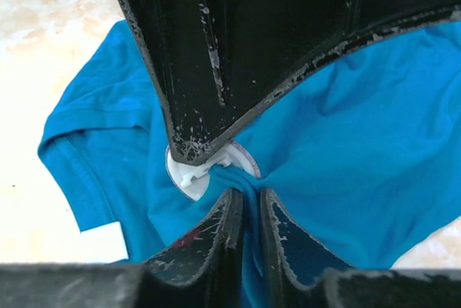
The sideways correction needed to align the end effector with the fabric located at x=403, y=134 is 4.9 inches to the right.
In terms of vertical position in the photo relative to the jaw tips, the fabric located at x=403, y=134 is further up.
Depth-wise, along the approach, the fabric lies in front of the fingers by 4.8 inches.
